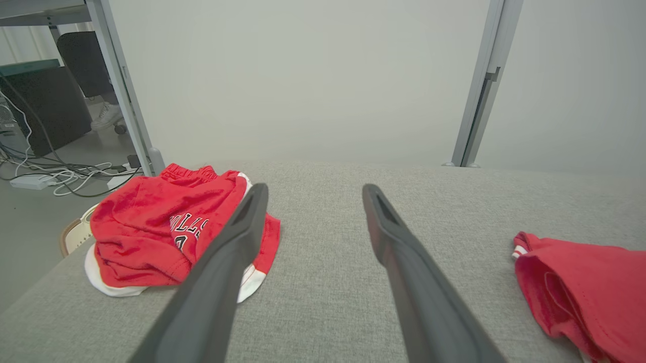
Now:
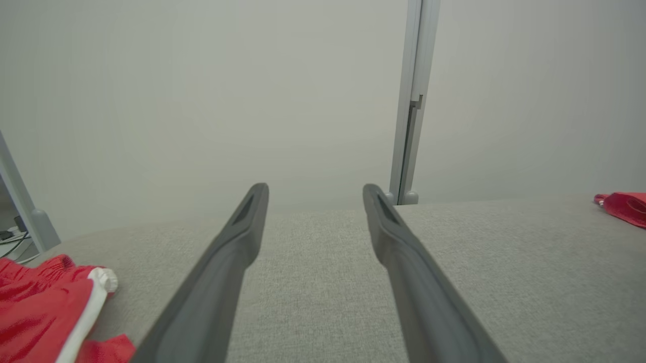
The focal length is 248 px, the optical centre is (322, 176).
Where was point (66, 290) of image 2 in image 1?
[230, 179]
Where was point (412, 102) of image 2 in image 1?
[487, 73]
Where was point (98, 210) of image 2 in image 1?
[199, 152]
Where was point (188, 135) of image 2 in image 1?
[276, 94]
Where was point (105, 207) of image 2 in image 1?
[205, 150]
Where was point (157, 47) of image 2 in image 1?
[259, 15]
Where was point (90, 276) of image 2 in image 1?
[239, 175]
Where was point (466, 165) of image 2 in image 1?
[537, 142]
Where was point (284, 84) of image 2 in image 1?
[364, 51]
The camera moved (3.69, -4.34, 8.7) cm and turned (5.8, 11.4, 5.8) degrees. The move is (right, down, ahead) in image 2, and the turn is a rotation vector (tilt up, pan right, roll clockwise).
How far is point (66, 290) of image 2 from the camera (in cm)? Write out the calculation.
Match in image 1: (230, 179)
Lens distortion: too large to triangulate
Estimated depth: about 18.7 cm
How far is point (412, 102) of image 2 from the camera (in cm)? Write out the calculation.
Match in image 1: (487, 73)
Lens distortion: small
Without the rotation = (487, 73) rotated by (-5.8, -11.4, -5.8) degrees = (411, 98)
Parallax in y = 98 - 102 = -4 px, too small to triangulate
Estimated depth: about 61.5 cm
